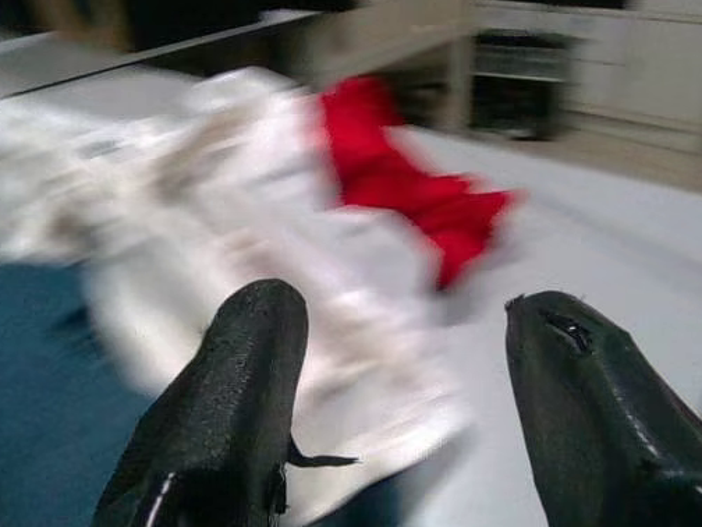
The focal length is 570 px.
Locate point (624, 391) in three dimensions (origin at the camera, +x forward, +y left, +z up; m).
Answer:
(0.066, -0.032, -0.015)

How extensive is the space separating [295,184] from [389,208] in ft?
0.173

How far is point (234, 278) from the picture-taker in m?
0.241

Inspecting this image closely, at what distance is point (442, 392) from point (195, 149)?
17.0cm

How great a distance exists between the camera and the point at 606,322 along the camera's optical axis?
78 millimetres

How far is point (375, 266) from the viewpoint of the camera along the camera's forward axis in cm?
26.2

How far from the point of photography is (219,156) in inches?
10.83

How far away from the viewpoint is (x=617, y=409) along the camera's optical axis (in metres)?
0.064

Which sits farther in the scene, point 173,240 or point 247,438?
point 173,240

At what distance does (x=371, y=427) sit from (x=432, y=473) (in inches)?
1.13

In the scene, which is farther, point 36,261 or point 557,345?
point 36,261

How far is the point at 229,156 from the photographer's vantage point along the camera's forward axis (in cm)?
27.2

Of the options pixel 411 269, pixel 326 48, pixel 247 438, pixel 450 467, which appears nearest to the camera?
pixel 247 438

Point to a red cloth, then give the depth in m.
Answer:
[401,180], 0.311 m

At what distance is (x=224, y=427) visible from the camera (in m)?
0.063

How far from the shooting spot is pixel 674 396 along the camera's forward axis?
0.066 meters

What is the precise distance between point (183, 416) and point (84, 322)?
0.200 metres

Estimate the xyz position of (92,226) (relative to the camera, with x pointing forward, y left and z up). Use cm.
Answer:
(27.4, 12.5, 1.8)
